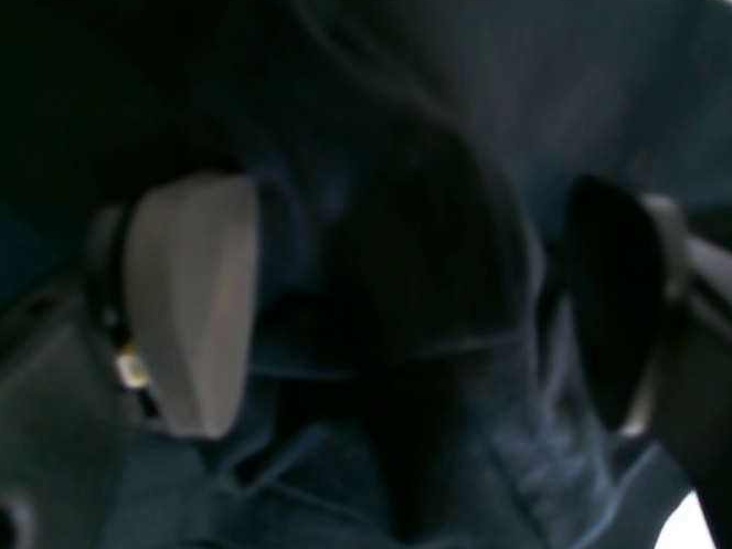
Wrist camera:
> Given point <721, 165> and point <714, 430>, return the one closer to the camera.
point <714, 430>
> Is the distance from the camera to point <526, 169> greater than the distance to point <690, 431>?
Yep.
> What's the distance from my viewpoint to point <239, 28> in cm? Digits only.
10.3
